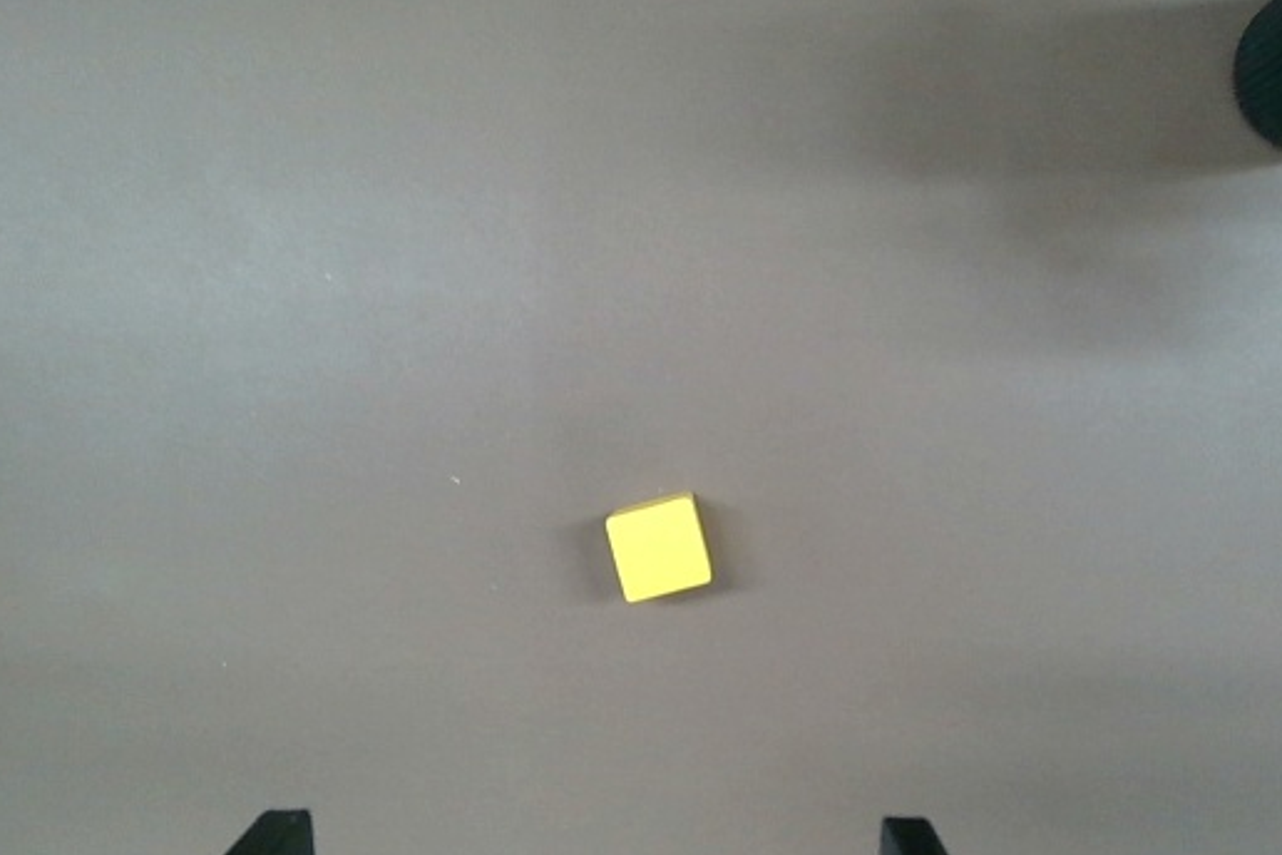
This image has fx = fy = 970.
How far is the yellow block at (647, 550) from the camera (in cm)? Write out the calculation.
Actual size ≈ 5.2 cm
Endpoints: (613, 559), (705, 536)
Size in the image = sqrt((705 - 613)^2 + (559 - 536)^2) = 95 px
Depth = focal length * actual size / size in the image = 970 * 5.2 / 95 = 53.1 cm
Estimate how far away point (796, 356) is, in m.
0.570
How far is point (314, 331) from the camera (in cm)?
57.7
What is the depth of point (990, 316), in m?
0.564
